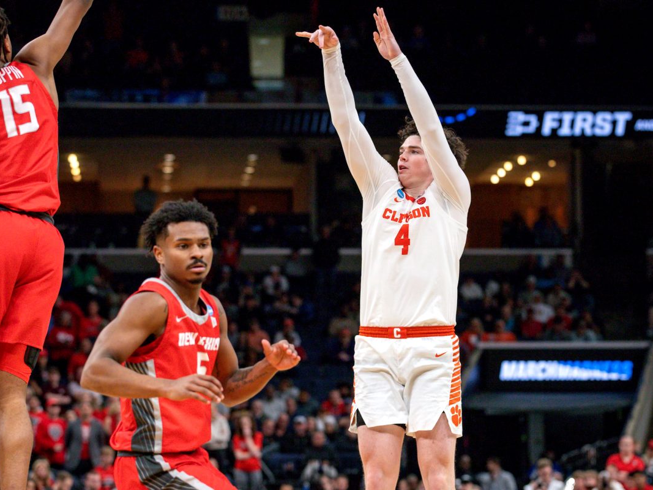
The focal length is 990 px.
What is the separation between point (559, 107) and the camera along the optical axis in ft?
77.7

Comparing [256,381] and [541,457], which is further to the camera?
[541,457]

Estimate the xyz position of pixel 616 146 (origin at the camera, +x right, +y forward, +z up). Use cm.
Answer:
(881, 3028, 300)

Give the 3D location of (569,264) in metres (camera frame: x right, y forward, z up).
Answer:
(6.58, 26.99, -0.52)

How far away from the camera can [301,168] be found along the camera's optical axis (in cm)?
3166

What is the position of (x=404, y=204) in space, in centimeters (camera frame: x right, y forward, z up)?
(47, 606, 25)

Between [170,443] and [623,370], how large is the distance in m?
20.1

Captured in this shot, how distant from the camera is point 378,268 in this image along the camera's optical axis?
19.5 ft

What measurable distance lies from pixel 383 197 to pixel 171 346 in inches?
73.8

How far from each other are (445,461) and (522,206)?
96.5 ft

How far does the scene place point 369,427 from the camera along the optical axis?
19.1 ft

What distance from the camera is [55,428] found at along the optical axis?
1536 centimetres

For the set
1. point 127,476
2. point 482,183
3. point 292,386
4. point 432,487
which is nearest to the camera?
point 127,476

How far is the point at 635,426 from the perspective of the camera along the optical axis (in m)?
22.3

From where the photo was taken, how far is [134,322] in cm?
475

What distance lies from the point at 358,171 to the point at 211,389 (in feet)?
7.66

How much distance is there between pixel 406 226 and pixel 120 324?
1968 mm

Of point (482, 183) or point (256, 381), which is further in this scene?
point (482, 183)

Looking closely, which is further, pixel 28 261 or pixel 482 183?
pixel 482 183

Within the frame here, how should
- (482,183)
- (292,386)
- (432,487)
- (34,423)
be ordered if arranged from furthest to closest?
(482,183) > (292,386) > (34,423) > (432,487)

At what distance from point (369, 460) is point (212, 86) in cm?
1997

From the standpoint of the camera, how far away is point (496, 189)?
34104 millimetres

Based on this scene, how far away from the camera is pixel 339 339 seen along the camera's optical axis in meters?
22.3
